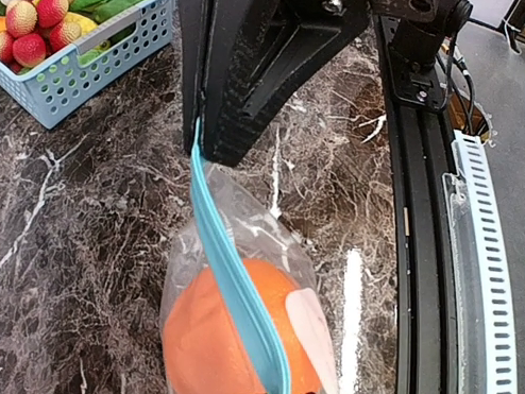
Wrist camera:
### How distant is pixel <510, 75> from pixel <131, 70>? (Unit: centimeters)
It's about 56.1 cm.

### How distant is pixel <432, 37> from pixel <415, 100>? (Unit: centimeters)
It's about 8.6 cm.

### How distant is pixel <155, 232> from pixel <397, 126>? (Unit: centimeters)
It's about 27.9 cm.

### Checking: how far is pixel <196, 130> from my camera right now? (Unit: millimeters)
Depth: 102 mm.

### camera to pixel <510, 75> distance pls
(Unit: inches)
Its depth is about 18.6 in.

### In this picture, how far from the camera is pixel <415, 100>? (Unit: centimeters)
I'd say 39.6 cm.

